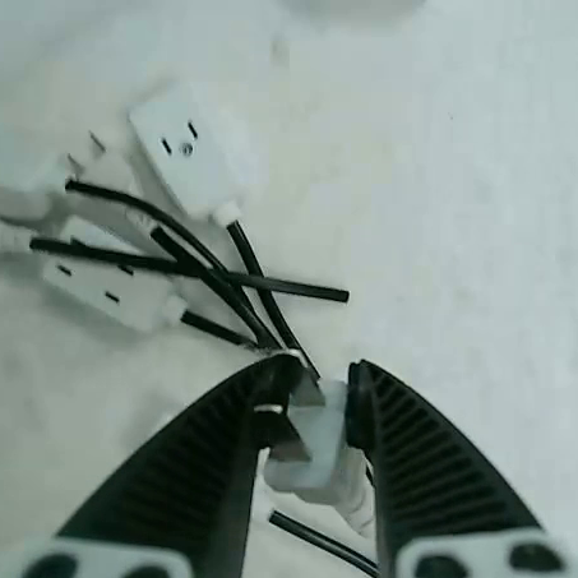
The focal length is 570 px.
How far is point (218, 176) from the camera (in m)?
0.219
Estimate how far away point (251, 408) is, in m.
0.113
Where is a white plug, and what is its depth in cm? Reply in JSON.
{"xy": [179, 140], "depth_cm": 21.9}
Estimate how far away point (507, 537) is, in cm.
7.9
